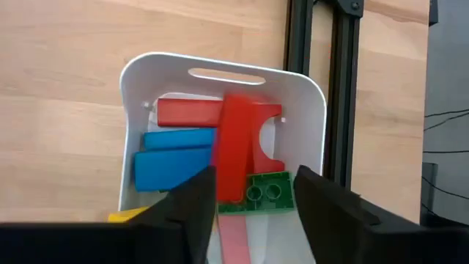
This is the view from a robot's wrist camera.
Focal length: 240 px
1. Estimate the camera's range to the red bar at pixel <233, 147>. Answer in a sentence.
Relative to the camera, the red bar at pixel <233, 147> sits at a depth of 17.3cm.
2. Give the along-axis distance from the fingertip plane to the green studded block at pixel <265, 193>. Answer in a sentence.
In the gripper's forward direction, the gap from the tips to the green studded block at pixel <265, 193> measures 7.0cm.
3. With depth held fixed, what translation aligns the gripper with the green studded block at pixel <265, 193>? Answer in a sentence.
The sideways and vertical offset from the gripper's axis to the green studded block at pixel <265, 193> is 1.4cm to the right and 6.0cm down.
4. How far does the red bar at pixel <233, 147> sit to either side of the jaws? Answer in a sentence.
Compared with the fingertips, the red bar at pixel <233, 147> sits off to the side by 1.2cm to the left.
